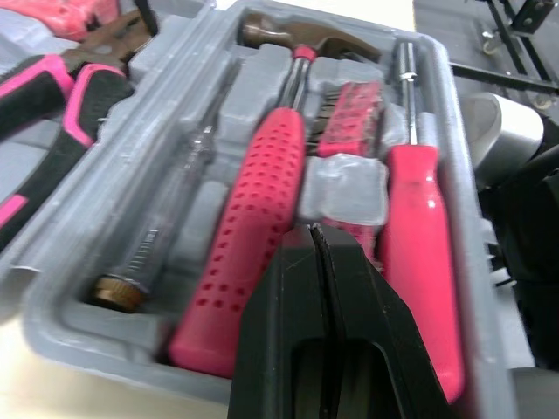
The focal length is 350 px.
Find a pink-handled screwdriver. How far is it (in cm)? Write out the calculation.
Position in the image: (418, 236)
Edges: (384, 227), (447, 220)
Span in pixels = √((447 − 384)² + (227 − 220)²) = 63 px
True span ≈ 2.2 cm
Distance = focal length × true span ÷ span in pixels = 350 × 2.2 ÷ 63 = 12.2 cm
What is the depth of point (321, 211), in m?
0.115
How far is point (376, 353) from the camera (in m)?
0.057
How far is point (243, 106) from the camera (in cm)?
13.8
